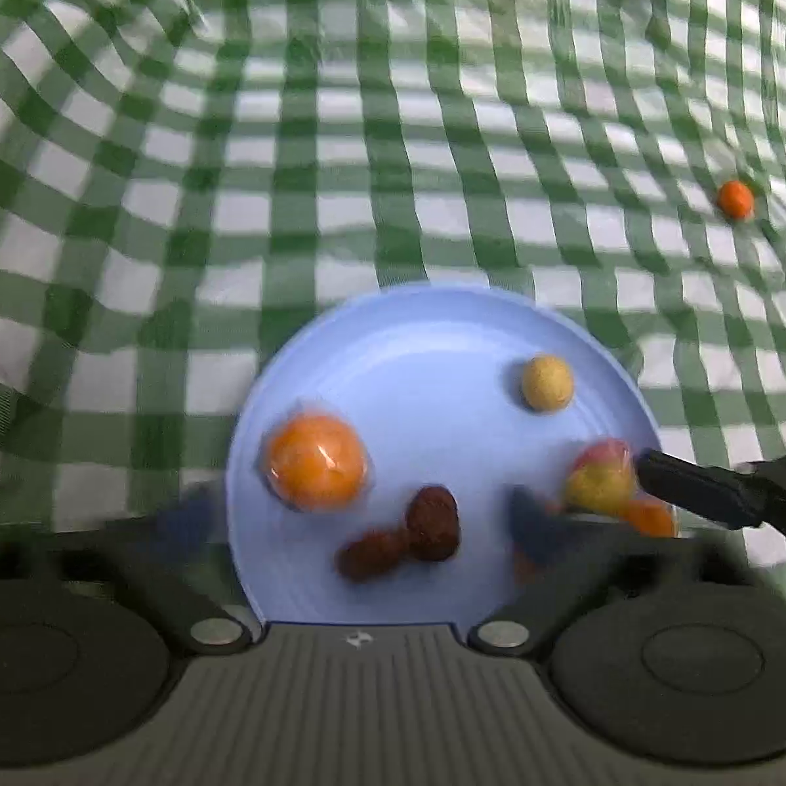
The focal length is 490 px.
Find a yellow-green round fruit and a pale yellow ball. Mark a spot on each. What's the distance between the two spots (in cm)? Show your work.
Yellow-green round fruit: pixel (601, 488), depth ≈ 18.9 cm
Pale yellow ball: pixel (546, 381), depth ≈ 21.5 cm
Offset across the image ≈ 4.9 cm
Depth offset = 21.5 - 18.9 = 2.6 cm
Distance = √(offset across the image² + depth offset²) = √(4.9² + 2.6²) = 5.5 cm
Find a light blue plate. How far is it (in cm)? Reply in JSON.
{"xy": [411, 353], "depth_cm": 22.7}
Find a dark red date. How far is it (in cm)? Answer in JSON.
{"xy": [371, 554], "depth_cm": 17.9}
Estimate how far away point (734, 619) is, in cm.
4.9
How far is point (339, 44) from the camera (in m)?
0.351
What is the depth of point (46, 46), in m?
0.200
